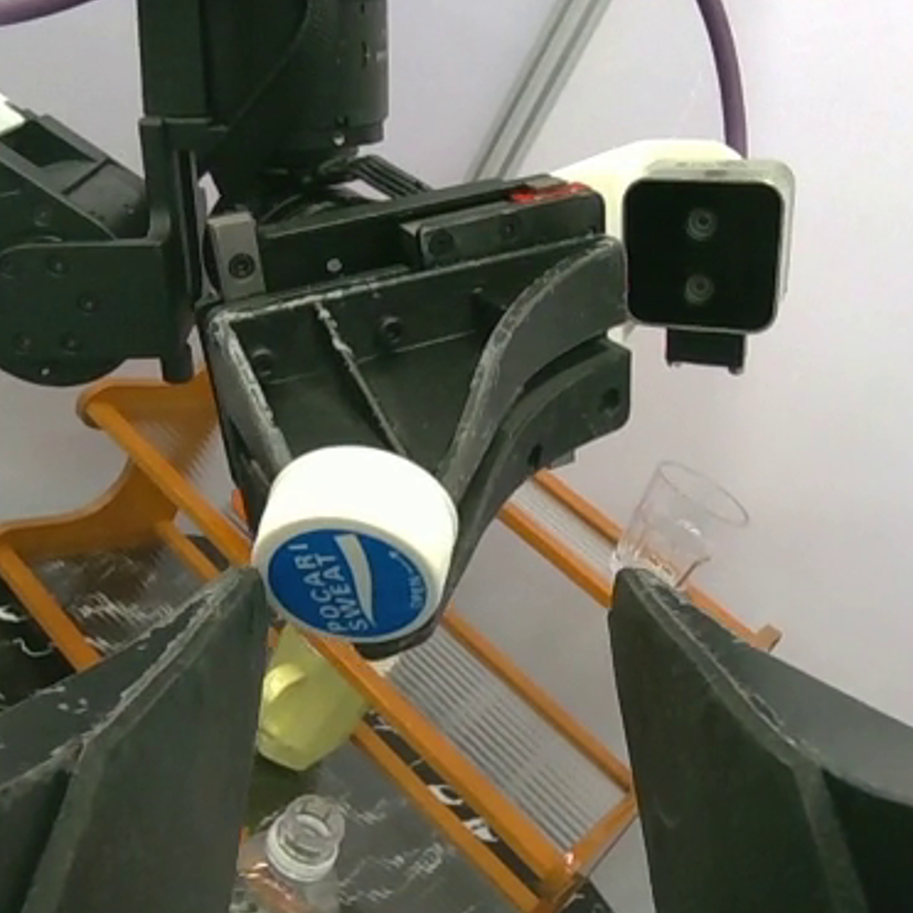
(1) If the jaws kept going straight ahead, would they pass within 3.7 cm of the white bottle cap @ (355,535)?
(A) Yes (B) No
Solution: (A)
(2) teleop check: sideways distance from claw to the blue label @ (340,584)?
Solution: Left 1.4 cm
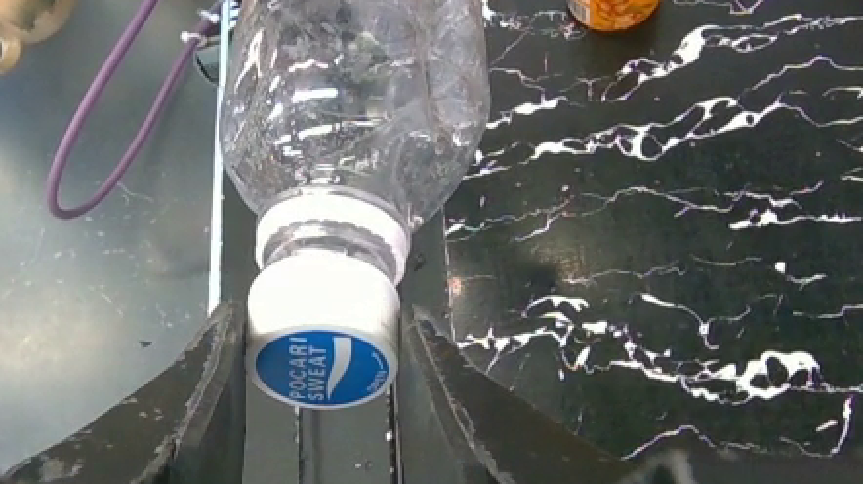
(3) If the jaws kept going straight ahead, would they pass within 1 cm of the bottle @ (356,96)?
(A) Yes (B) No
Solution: (B)
